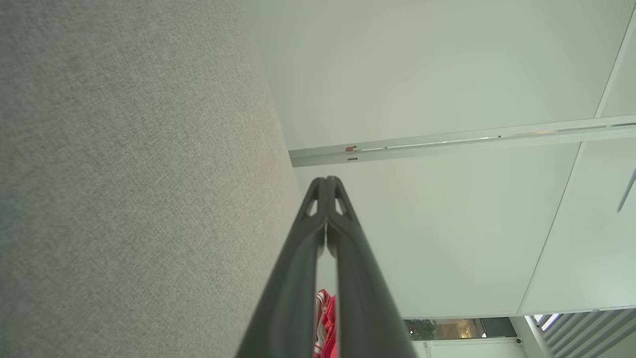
**Give me the range from the camera to pixel (586, 204). (in meters) Number only.**
0.794

**is the pale wall at pixel (422, 74) behind pixel (272, 237) depth-wise**
yes

**How far into the scene is pixel (531, 240), counting from the camera (meters)? Number only.**
0.901

**The pale wall at pixel (422, 74) and pixel (531, 240): distance (meters)? Number only.**
0.790

**I'd like the distance from the camera to pixel (527, 120). (in meters) Number only.**
0.682

**In three-dimensional space, how far apart are pixel (225, 31) and pixel (272, 237) (meters)? Number only.**
0.279

**Pixel (225, 31) — depth (meters)? Number only.**
0.281

